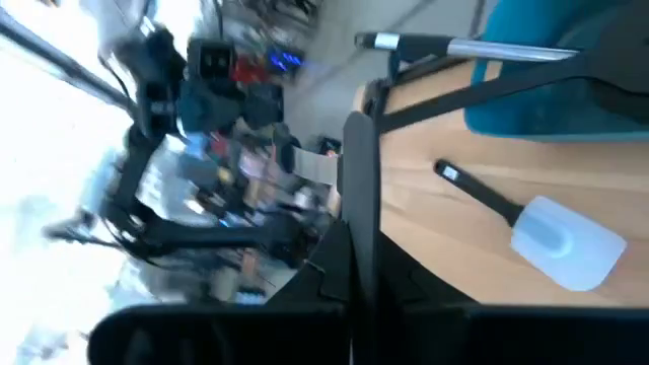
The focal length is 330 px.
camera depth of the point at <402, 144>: 58 cm
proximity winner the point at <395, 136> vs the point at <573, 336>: the point at <573, 336>
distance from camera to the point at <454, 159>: 44 cm
